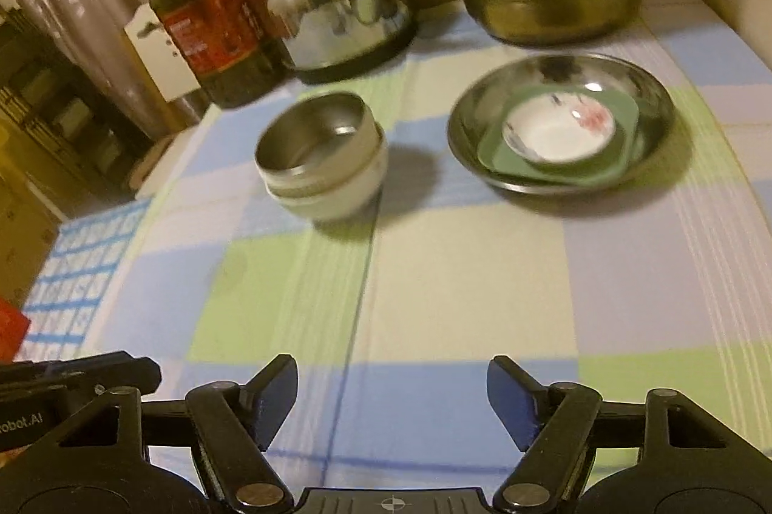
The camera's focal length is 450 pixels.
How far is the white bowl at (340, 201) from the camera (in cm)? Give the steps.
Real span ≈ 10.0 cm
Opposite edges: (287, 209), (388, 166)
Span in the image = √((388 - 287)² + (209 - 166)²) = 110 px
Depth = focal length · real span / span in the image = 450 · 10.0 / 110 = 40.9 cm
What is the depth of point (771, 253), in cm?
24.8
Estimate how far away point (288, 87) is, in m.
0.699
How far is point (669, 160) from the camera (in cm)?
33.7
